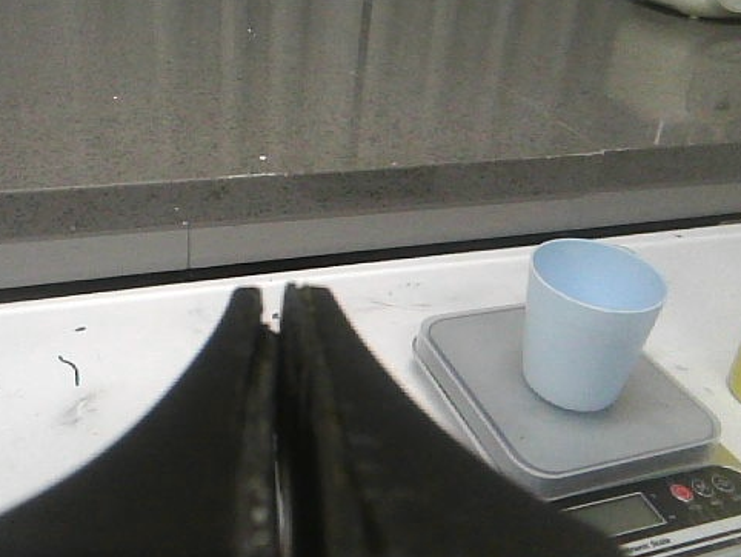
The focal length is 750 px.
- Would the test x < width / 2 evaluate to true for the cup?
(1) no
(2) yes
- (1)
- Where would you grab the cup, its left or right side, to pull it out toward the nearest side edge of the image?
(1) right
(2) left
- (1)
